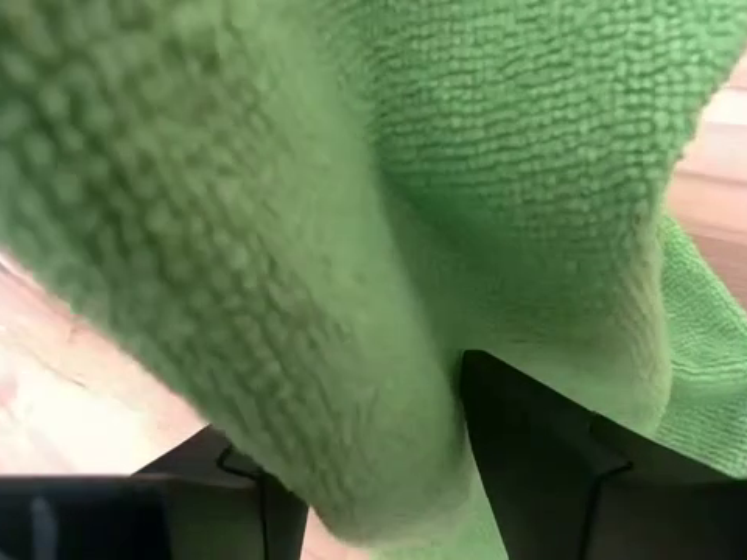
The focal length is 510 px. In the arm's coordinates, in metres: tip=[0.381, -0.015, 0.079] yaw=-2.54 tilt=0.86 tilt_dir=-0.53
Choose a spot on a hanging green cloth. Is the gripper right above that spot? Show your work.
Hanging green cloth: pixel (372, 280)
Going straight down, the gripper lands at: (399, 368)
Gap right in the picture ≈ 0.010 m (as if seen from straight overhead; perspective puts the point's pixel left of the landing spot)
Gap up in the picture ≈ 0.005 m
Picture right, in the arm's axes = (cos(yaw), sin(yaw)) = (cos(-2.54), sin(-2.54)) = (-0.824, -0.566)
Picture up, in the arm's axes = (-sin(yaw), cos(yaw)) = (0.566, -0.824)
Move = gap right · picture right + gap up · picture up = 0.010 · (-0.824, -0.566) + 0.005 · (0.566, -0.824) = (-0.005, -0.010) m
Target = tip + move = (0.381, -0.015) + (-0.005, -0.010) = (0.376, -0.025) m
Distance to move = √((-0.005)² + (-0.010)²) = 0.011 m
Lined up (within 0.02 m)? 0.011 < 0.02, so yes
